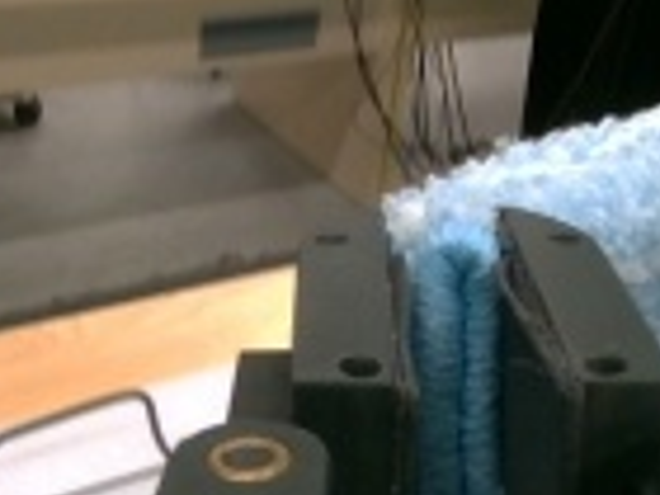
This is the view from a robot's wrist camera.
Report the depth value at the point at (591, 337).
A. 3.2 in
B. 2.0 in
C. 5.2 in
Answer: A
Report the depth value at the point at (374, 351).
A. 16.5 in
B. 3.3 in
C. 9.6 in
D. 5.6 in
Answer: B
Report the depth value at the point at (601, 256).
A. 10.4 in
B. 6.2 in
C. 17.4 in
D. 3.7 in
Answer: D
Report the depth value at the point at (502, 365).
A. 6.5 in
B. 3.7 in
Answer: B
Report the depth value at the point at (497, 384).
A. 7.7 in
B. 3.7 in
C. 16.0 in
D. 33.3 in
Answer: B
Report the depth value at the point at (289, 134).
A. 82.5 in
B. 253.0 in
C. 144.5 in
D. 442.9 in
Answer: A
